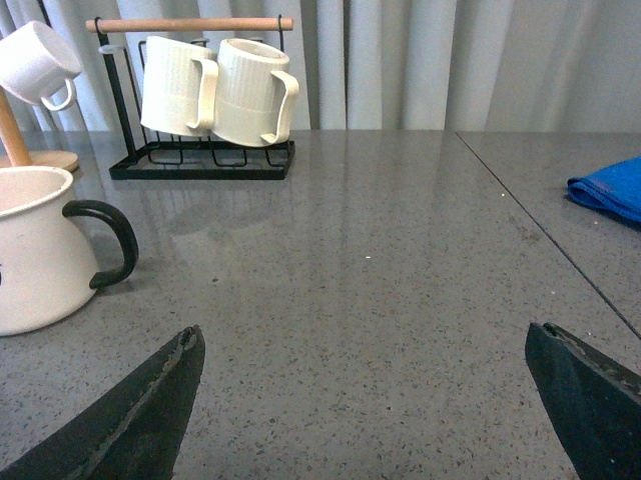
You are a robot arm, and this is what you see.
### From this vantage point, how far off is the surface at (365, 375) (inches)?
9.0

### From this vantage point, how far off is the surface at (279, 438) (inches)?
7.7

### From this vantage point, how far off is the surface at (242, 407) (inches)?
8.3

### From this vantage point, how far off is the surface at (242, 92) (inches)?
16.6

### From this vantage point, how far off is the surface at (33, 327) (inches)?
10.0

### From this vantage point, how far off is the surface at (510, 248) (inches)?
13.7

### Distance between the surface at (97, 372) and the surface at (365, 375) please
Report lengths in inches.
6.2

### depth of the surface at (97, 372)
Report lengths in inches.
9.1

